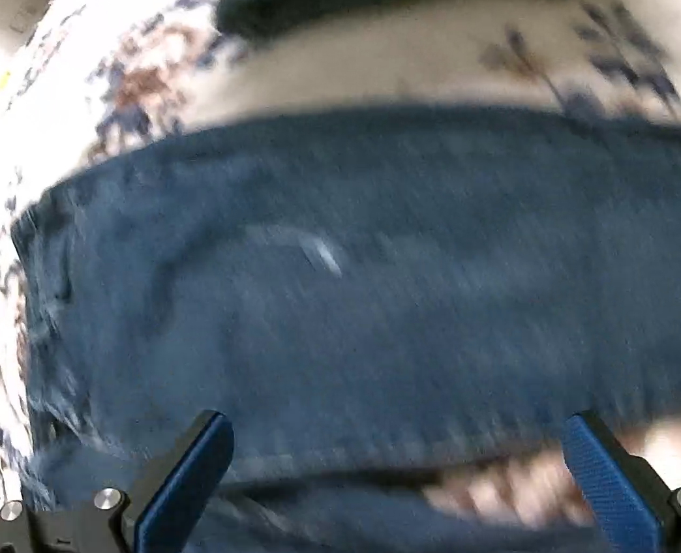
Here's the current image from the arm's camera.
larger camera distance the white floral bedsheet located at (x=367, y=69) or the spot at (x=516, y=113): white floral bedsheet located at (x=367, y=69)
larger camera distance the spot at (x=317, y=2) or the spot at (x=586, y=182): spot at (x=317, y=2)
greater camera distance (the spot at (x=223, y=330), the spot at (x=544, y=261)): spot at (x=223, y=330)
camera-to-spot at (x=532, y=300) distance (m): 0.160
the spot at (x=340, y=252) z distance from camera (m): 0.193
